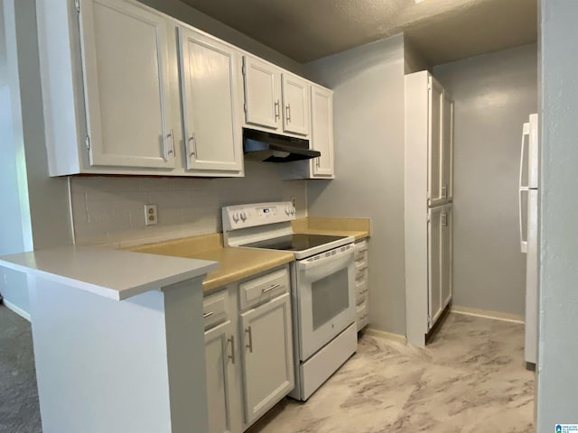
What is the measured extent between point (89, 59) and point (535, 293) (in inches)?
110

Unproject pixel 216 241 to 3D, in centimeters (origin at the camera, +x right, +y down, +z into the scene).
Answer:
(-48, 17, 222)

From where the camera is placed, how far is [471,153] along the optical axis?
3.21m

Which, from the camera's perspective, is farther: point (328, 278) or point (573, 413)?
point (328, 278)

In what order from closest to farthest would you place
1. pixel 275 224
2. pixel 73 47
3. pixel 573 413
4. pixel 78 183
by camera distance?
1. pixel 573 413
2. pixel 73 47
3. pixel 78 183
4. pixel 275 224

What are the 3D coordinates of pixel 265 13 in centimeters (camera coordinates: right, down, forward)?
(-15, -132, 217)

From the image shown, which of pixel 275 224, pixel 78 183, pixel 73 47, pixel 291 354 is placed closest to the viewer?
pixel 73 47

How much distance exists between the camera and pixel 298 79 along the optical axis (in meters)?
2.53

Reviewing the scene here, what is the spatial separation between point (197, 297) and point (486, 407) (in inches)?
73.5

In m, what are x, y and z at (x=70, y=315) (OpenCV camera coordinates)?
(-0.83, 0.38, 1.26)

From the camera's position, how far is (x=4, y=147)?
277 centimetres

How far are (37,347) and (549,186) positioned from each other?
6.22 feet

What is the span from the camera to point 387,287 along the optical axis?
2789 millimetres

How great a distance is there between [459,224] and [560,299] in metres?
2.98

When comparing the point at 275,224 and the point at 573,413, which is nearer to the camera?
the point at 573,413

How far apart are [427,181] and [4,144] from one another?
345 centimetres

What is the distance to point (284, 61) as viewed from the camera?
2.86 metres

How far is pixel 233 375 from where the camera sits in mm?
1566

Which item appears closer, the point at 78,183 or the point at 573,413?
the point at 573,413

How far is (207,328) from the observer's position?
143cm

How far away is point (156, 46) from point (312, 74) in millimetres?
1768

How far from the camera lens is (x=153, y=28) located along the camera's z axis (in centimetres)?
155

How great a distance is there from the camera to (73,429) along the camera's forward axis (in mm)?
1315
